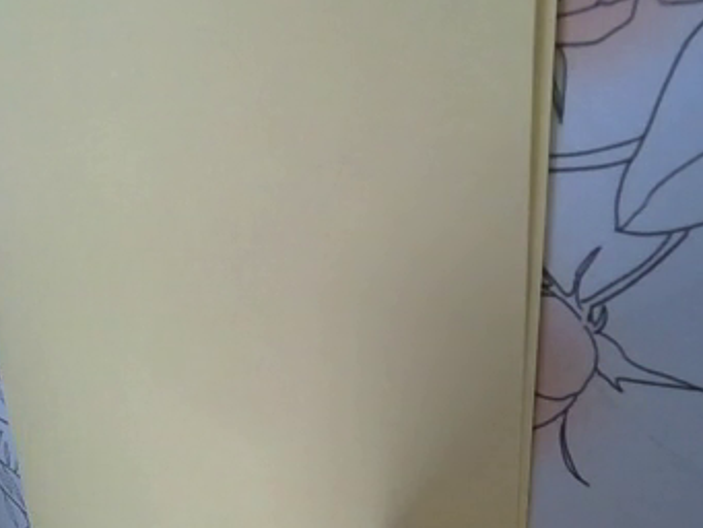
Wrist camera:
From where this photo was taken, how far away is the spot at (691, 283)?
6.0 centimeters.
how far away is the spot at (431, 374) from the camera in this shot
7.7 centimeters.
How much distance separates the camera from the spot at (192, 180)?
9.2 centimeters.
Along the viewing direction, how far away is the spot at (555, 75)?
6.3 centimeters.
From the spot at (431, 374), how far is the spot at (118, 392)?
5.7 centimeters.
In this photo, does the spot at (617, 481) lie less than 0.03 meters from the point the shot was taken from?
No.
